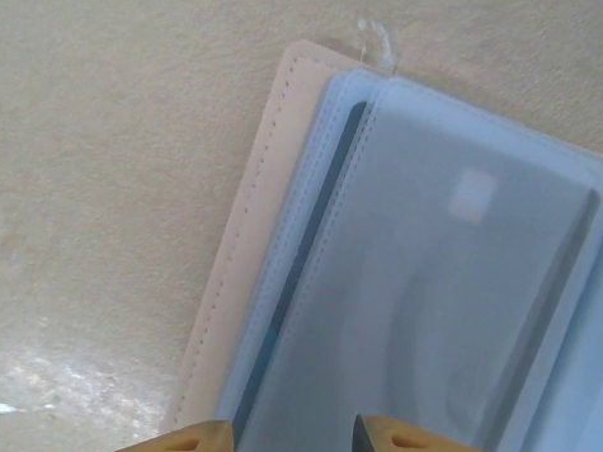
Operator: Should the robot move its gripper left or right to get away from the card holder @ <251, 232>? Format: JSON
Robot: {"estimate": "right"}
Operator: how far and which way, in camera directions (left/right, up/down, forward/back), is the card holder @ <251, 232> from the dark credit card @ <298, 271>? Report lengths in meters. Use signs: + is right and down and forward. Format: JSON
Robot: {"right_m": -0.011, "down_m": -0.009, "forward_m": 0.001}
